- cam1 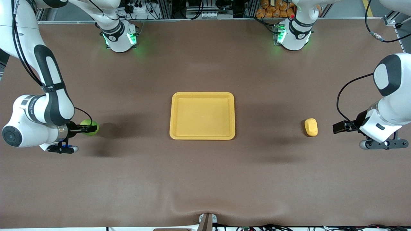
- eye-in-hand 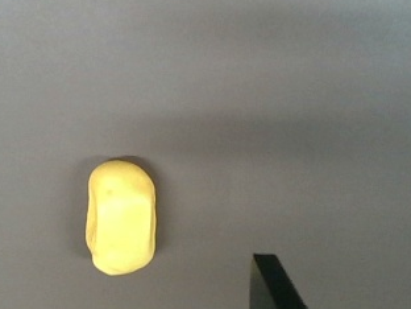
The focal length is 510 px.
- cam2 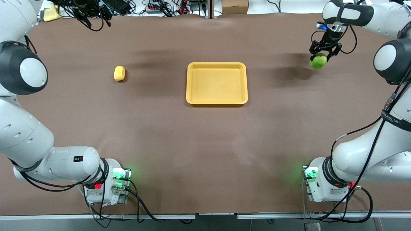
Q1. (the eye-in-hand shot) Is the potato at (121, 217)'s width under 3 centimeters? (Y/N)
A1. N

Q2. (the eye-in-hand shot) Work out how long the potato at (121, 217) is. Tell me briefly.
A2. The true length of the potato at (121, 217), not its pixel size, is 9.0 centimeters.

